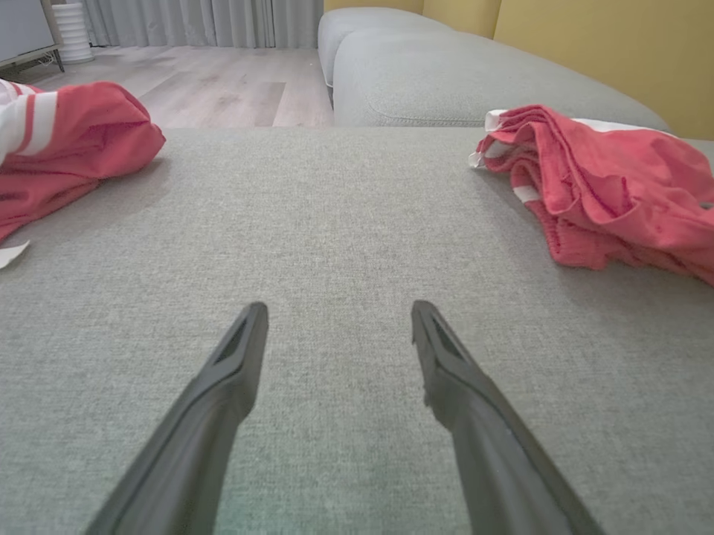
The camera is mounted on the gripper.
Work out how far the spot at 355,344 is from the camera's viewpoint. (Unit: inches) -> about 6.1 inches
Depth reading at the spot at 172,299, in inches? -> about 6.7 inches
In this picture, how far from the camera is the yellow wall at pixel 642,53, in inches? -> about 30.4 inches
